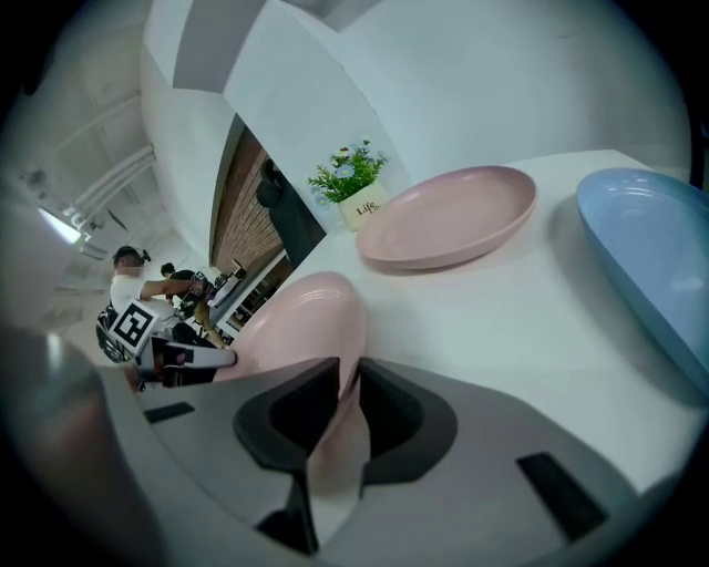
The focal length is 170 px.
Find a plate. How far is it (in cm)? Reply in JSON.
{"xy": [454, 217], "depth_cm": 21.3}
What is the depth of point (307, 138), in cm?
40.0
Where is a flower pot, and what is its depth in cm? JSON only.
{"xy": [368, 199], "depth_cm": 33.7}
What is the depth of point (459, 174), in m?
0.24
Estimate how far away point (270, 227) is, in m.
1.25
